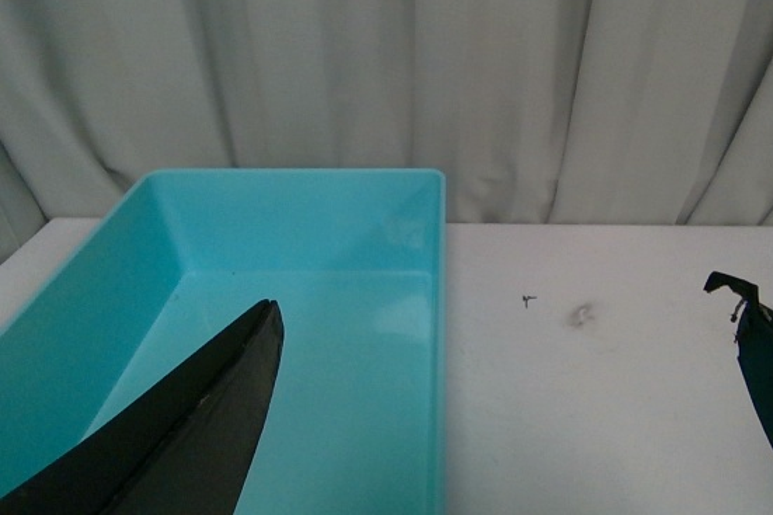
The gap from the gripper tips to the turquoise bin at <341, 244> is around 39.4cm.
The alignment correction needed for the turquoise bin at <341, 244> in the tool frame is 10.0cm left and 21.5cm down.
